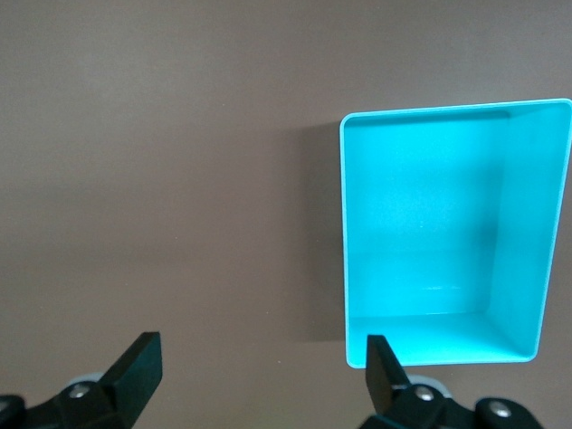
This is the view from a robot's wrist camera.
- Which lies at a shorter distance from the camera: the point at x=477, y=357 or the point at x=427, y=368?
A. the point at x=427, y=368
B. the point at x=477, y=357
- B
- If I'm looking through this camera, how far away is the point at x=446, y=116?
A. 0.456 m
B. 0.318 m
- A
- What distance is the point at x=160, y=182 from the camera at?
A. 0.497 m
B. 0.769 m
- A
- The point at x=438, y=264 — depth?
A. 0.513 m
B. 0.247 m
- A
